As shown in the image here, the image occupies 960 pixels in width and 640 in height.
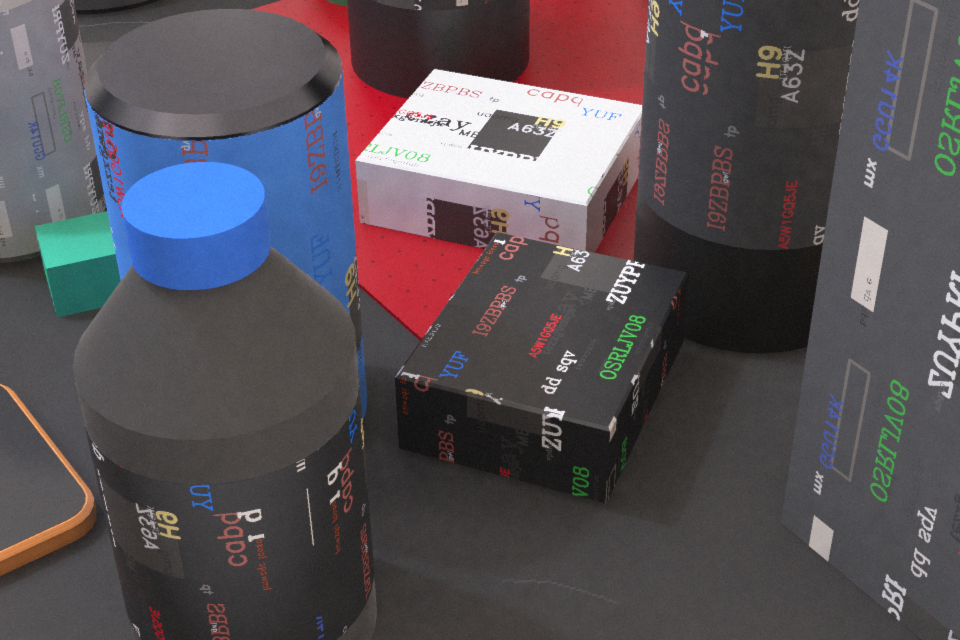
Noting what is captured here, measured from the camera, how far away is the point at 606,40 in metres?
0.656

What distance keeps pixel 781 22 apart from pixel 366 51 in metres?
0.243

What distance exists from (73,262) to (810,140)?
0.781 ft

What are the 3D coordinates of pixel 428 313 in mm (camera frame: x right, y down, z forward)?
(-17, -2, 501)

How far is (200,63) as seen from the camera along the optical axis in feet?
1.266

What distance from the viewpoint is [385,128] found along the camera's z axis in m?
0.543

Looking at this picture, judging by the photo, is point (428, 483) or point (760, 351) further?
point (760, 351)

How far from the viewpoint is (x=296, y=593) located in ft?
1.159

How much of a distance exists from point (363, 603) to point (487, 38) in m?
0.293

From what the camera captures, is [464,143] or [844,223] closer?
[844,223]

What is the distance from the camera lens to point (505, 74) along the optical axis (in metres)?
0.621

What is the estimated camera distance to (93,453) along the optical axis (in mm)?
342

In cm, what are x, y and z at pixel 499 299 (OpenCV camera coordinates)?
(0.6, -0.6, 45.8)

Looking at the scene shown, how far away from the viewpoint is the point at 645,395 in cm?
44.6

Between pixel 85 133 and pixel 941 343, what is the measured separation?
0.309 metres

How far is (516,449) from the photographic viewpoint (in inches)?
16.85

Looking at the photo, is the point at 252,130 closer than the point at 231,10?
Yes

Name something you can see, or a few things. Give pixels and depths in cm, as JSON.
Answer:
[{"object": "box", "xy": [500, 163], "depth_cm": 52.3}]
